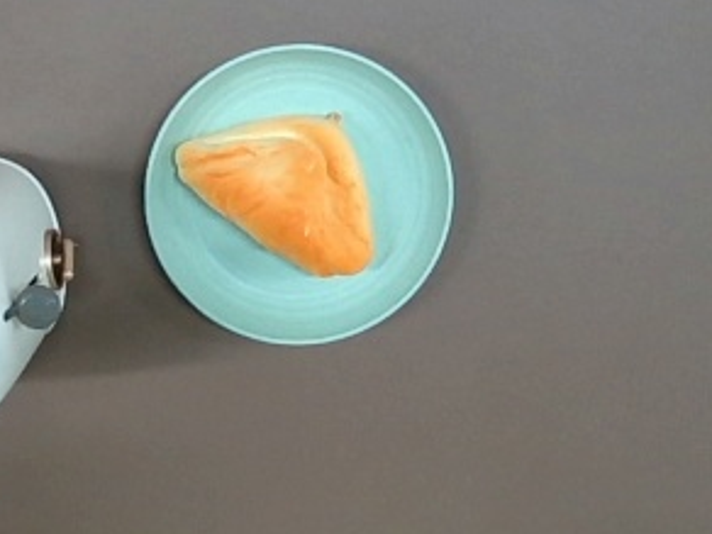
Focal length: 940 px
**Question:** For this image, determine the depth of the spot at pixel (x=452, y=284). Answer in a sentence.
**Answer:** The camera sees the spot at pixel (x=452, y=284) at a depth of 656 mm.

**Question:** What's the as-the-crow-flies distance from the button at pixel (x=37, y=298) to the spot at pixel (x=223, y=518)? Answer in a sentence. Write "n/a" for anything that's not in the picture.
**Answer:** The vector from the button at pixel (x=37, y=298) to the spot at pixel (x=223, y=518) has a length of 276 mm.

